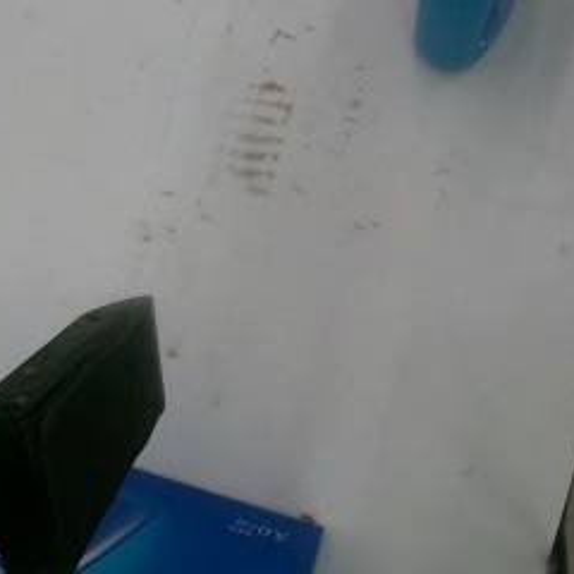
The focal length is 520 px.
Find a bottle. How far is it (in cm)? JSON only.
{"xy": [460, 29], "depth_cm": 27.2}
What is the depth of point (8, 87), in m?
0.35
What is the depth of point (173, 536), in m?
0.27
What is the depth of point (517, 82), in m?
0.31
